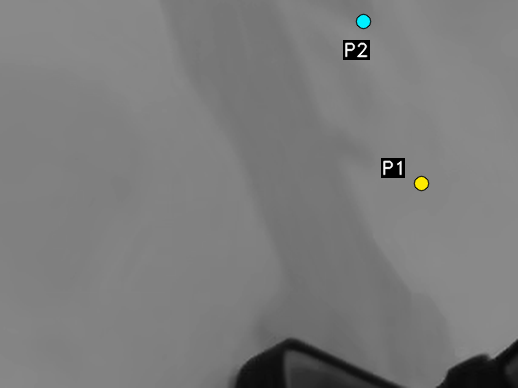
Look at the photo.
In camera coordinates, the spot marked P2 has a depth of 44.7 centimetres.
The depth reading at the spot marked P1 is 42.4 centimetres.
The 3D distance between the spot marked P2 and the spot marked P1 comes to 7.8 centimetres.
